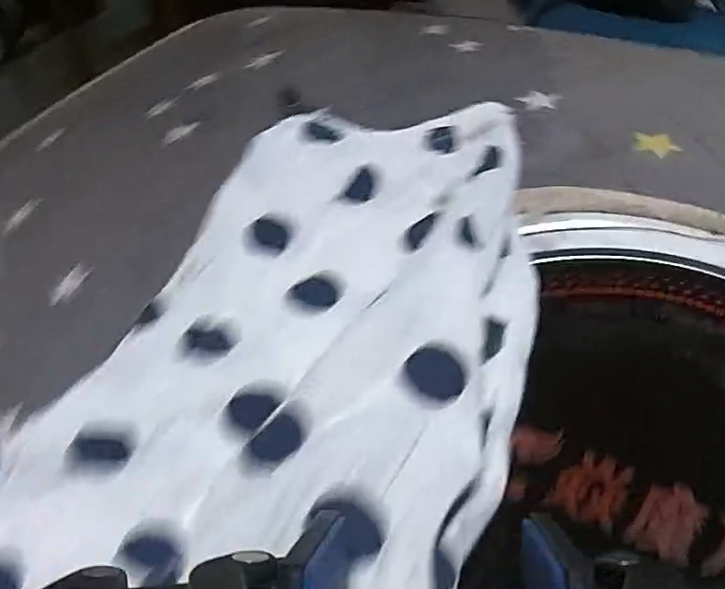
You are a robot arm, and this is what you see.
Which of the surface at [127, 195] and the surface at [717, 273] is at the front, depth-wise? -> The surface at [717, 273]
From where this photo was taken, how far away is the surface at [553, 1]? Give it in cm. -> About 129.2 centimeters
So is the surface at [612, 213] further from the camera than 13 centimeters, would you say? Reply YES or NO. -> YES
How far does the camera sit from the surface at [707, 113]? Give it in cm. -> About 36.3 centimeters
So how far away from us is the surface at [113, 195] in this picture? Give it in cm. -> About 43.2 centimeters
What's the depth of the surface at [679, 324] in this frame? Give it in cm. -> About 25.2 centimeters
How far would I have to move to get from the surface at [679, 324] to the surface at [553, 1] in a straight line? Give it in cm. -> About 124.1 centimeters
